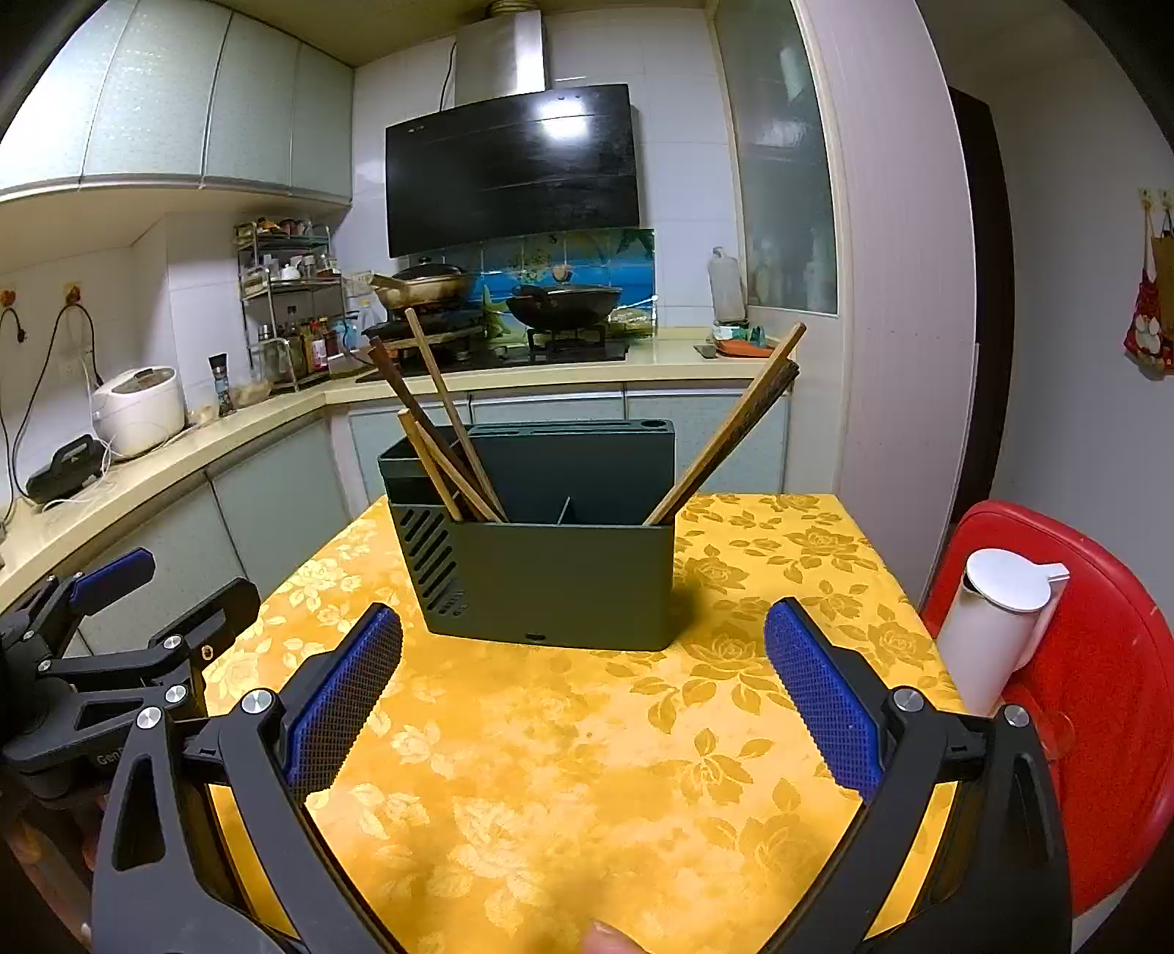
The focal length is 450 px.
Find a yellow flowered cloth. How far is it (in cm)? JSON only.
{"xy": [515, 796], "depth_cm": 21.7}
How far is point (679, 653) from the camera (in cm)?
32.4
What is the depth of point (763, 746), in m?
0.23
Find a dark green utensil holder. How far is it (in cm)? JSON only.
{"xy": [572, 571], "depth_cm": 30.8}
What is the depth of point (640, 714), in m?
0.27
